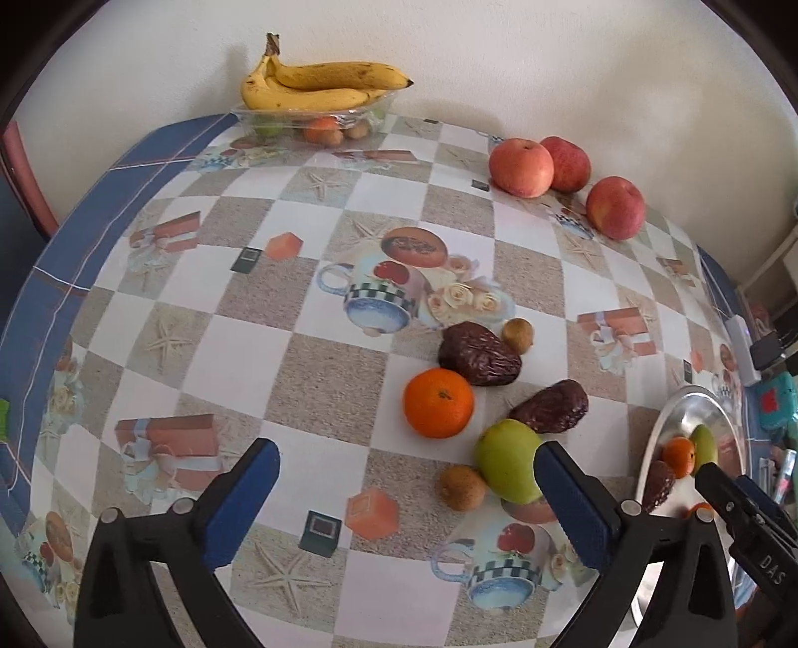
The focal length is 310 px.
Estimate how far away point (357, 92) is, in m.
0.250
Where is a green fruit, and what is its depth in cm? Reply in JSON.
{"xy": [505, 448], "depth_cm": 14.5}
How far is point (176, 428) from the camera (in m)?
0.153
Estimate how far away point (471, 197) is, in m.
0.269
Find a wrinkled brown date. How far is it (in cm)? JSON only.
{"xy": [472, 352], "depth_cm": 17.0}
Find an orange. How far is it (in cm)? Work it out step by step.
Position in the image: (439, 399)
Endpoints: (403, 403), (473, 403)
Size in the image = 473 - 403 = 70 px
Actual size ≈ 3.7 cm
Depth = focal length · actual size / size in the image = 310 · 3.7 / 70 = 16.4 cm
